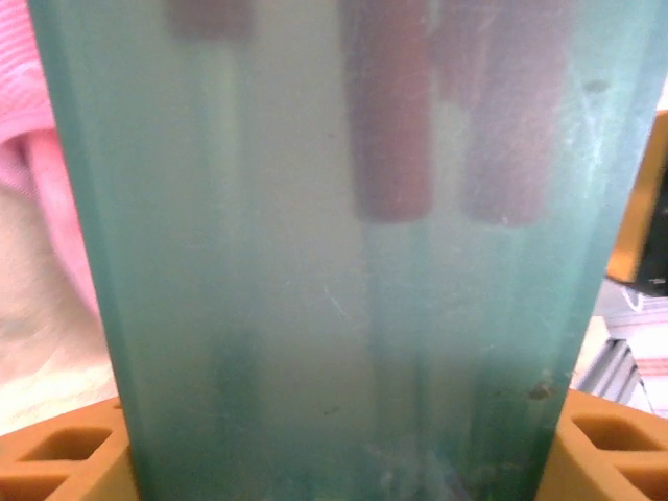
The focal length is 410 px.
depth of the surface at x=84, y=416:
7.1 cm
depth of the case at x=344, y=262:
5.0 cm
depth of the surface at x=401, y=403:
5.6 cm
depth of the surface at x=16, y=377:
16.9 cm
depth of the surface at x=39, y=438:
6.5 cm
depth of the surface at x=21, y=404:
16.8 cm
